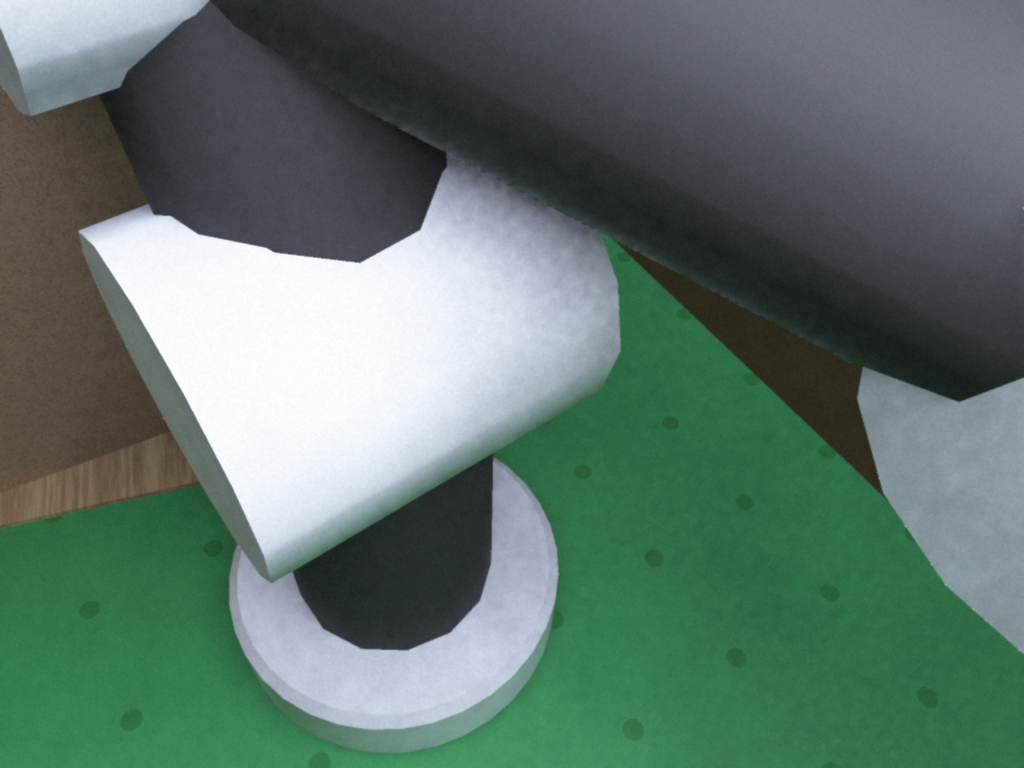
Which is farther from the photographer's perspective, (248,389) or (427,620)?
(427,620)

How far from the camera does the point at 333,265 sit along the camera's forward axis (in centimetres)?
20.4

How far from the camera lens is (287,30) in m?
0.17

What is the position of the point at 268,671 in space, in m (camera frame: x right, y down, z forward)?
(-0.091, 0.107, 0.332)

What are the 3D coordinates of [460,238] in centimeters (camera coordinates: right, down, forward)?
(-1.2, -3.5, 21.6)

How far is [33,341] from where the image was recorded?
1.194ft

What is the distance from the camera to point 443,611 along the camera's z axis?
0.33 meters

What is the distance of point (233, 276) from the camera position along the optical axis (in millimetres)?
197

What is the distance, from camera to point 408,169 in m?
0.21

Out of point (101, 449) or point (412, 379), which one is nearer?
point (412, 379)

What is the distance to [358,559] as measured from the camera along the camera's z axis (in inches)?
11.13

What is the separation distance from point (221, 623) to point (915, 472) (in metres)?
0.30

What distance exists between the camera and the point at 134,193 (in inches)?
13.34

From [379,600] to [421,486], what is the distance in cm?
8.4

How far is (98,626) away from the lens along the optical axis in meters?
0.38

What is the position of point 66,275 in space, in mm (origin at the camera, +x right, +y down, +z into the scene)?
(-175, -43, 350)

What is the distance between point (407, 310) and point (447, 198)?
0.03 m

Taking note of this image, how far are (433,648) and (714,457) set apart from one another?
0.18m

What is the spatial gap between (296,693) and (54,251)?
19.0cm

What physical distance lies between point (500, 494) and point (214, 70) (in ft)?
0.78

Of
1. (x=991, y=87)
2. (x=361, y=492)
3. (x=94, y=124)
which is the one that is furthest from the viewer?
(x=94, y=124)

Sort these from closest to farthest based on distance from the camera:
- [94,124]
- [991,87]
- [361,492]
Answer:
[991,87] → [361,492] → [94,124]
